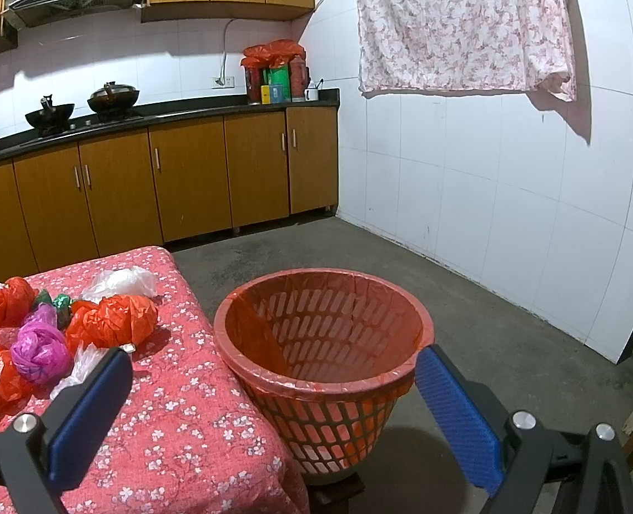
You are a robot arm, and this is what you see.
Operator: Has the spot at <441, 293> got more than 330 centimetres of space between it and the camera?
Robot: No.
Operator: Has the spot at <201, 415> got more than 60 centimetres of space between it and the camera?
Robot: No.
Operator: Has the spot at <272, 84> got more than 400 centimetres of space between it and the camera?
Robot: No.
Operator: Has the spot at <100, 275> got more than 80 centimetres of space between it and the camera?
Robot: No.
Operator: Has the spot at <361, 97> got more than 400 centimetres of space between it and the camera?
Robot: No.
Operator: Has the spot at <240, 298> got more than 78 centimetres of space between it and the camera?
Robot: No.
